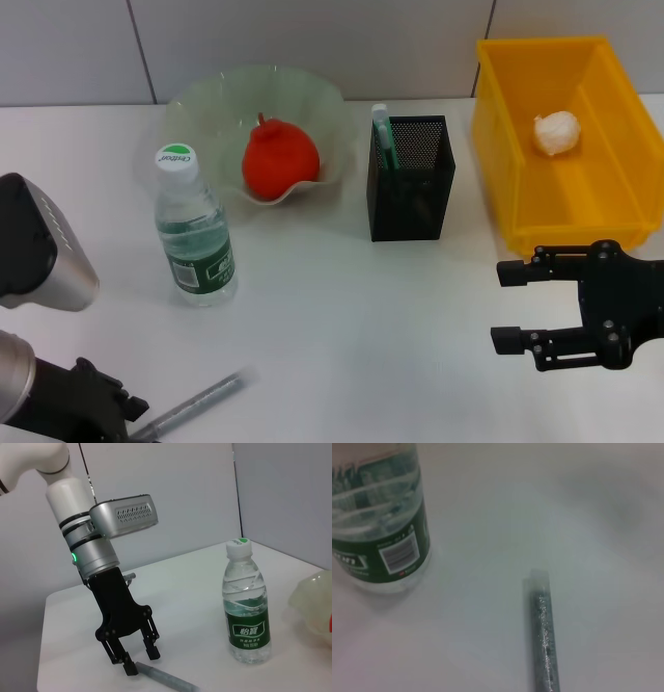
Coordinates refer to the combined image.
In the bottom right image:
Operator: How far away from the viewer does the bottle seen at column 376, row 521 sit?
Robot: I'd estimate 149 mm.
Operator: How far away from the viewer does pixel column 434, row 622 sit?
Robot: I'd estimate 221 mm.
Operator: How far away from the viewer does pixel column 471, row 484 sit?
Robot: I'd estimate 277 mm.
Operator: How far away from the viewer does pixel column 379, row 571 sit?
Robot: I'd estimate 185 mm.
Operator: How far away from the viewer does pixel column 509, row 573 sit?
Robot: I'd estimate 243 mm.
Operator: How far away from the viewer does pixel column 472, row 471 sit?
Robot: I'd estimate 283 mm.
